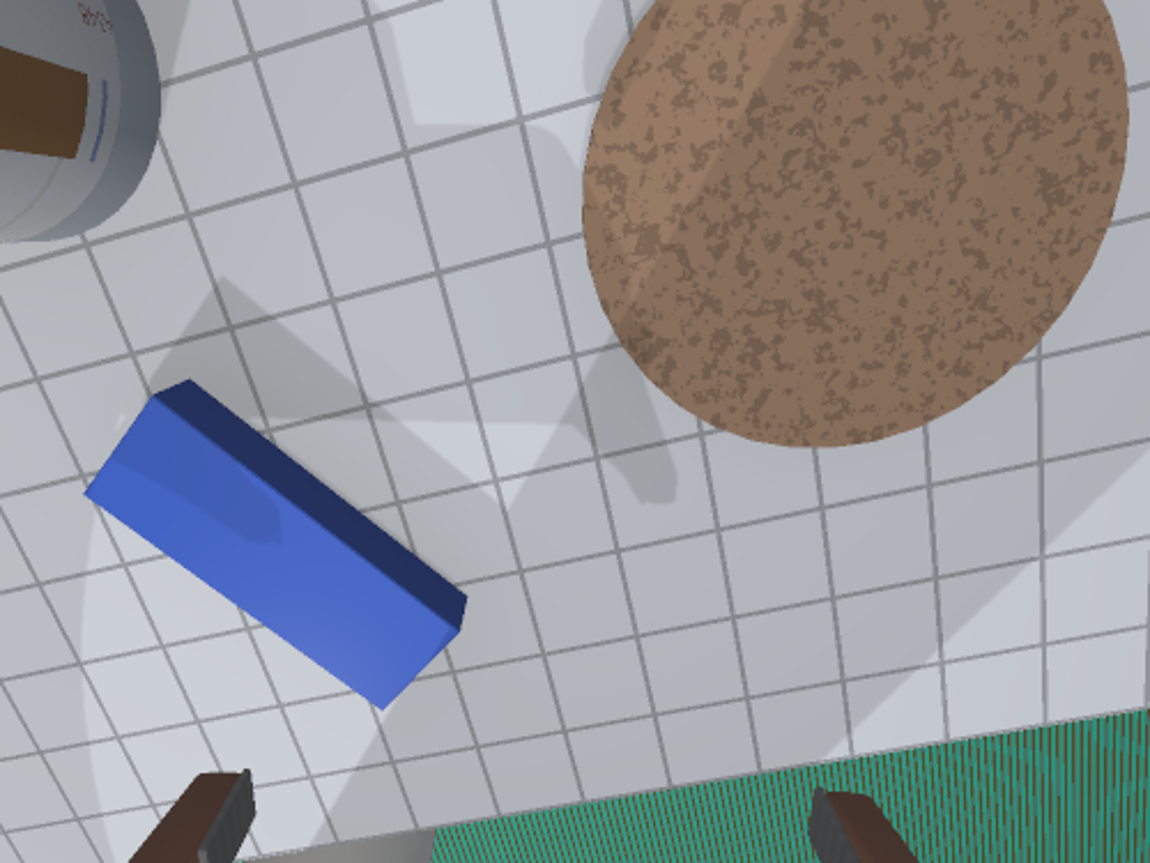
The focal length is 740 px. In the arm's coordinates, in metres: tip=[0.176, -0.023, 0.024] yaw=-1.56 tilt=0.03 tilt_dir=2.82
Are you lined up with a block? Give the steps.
Block: at (277, 541)
Spot straight below the gripper: (536, 567)
Gap right in the image ≈ -0.056 m
Gap up in the image ≈ 0.013 m
Image right, in the arm's axes = (cos(yaw), sin(yaw)) = (cos(-1.56), sin(-1.56)) = (0.011, -1.000)
Image up, in the arm's axes = (-sin(yaw), cos(yaw)) = (1.000, 0.011)
Move = gap right · image right + gap up · image up = -0.056 · (0.011, -1.000) + 0.013 · (1.000, 0.011) = (0.012, 0.056) m
Goal = tip + move = (0.176, -0.023) + (0.012, 0.056) = (0.188, 0.033) m
Distance to move = √(0.012² + 0.056²) = 0.057 m
Lined up (within 0.02 m)? 0.057 ≥ 0.02, so no
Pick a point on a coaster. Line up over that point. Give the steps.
Coaster: at (852, 178)
Spot straight below the gripper: (536, 567)
Gap right in the image ≈ 0.059 m
Gap up in the image ≈ 0.086 m
Image right, in the arm's axes = (cos(yaw), sin(yaw)) = (cos(-1.56), sin(-1.56)) = (0.011, -1.000)
Image up, in the arm's axes = (-sin(yaw), cos(yaw)) = (1.000, 0.011)
Move = gap right · image right + gap up · image up = 0.059 · (0.011, -1.000) + 0.086 · (1.000, 0.011) = (0.087, -0.058) m
Goal = tip + move = (0.176, -0.023) + (0.087, -0.058) = (0.263, -0.081) m
Distance to move = √(0.087² + (-0.058)²) = 0.105 m
Already lined up (within 0.02 m)? 0.105 ≥ 0.02, so no
